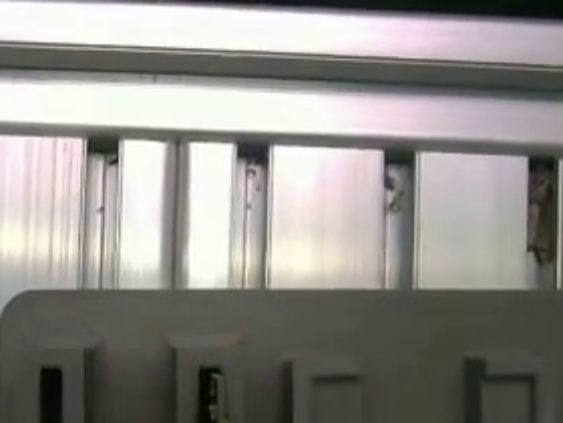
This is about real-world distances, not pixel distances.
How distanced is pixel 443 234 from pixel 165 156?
0.077 metres

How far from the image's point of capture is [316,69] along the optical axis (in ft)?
0.741

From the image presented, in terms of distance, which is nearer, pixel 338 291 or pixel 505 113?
pixel 338 291

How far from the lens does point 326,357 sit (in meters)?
0.198

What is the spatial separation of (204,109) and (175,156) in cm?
1.4

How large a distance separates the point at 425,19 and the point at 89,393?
0.135 meters

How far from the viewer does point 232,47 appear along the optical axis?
0.221m

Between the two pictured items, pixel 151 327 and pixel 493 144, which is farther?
pixel 493 144

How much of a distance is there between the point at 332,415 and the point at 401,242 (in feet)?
0.175

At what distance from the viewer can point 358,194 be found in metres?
0.221

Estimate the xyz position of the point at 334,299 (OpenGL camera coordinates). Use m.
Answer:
(0.013, -0.023, -0.208)

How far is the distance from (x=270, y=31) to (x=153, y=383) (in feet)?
0.325

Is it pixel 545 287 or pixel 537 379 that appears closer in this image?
pixel 537 379

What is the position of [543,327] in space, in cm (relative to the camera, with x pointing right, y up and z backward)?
(6.8, -3.1, -21.6)

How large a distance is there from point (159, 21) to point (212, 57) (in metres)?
0.017

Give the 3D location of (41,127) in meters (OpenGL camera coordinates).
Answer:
(-0.064, 0.022, -0.211)

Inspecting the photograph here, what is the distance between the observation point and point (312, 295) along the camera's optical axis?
0.681ft

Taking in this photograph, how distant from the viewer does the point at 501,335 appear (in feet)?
0.700

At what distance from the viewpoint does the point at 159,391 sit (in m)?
0.196

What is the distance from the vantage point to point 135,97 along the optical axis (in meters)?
0.216

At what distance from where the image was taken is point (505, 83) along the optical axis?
23.5 centimetres
